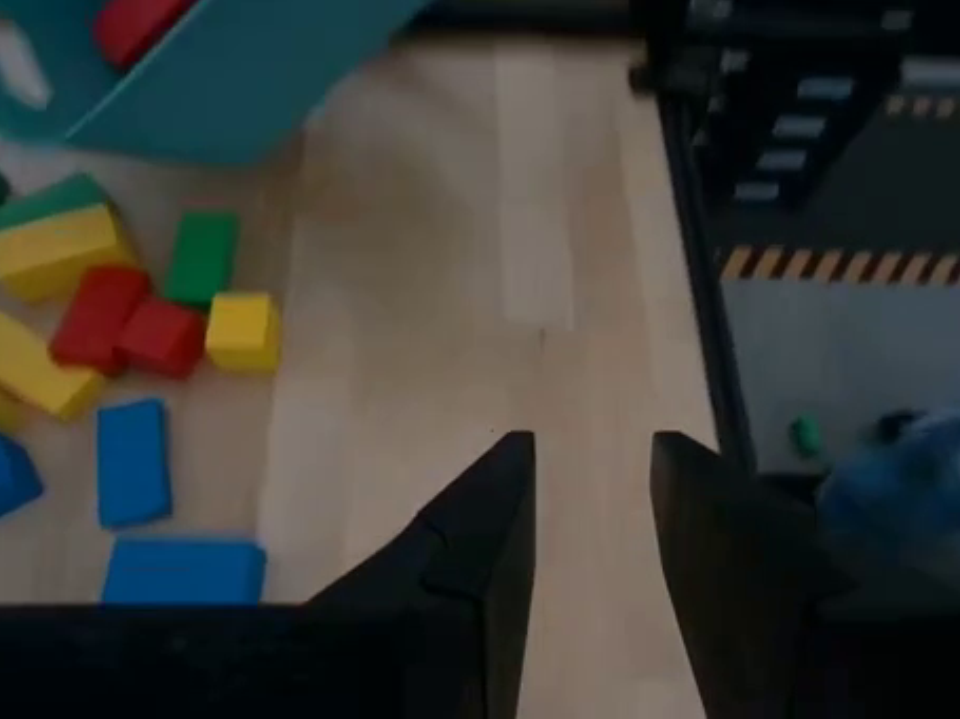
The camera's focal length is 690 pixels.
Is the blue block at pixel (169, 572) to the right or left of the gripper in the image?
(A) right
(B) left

B

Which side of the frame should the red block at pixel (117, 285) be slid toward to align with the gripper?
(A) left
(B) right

B

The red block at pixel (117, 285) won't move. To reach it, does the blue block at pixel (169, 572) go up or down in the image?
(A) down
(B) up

B

